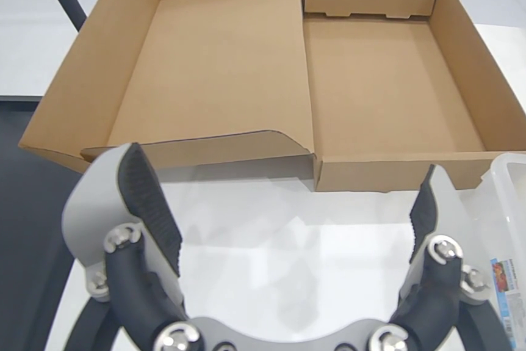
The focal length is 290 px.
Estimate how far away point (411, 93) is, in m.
0.374
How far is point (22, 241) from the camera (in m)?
0.286
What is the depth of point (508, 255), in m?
0.189
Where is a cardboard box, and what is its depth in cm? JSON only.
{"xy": [199, 57], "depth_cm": 34.2}
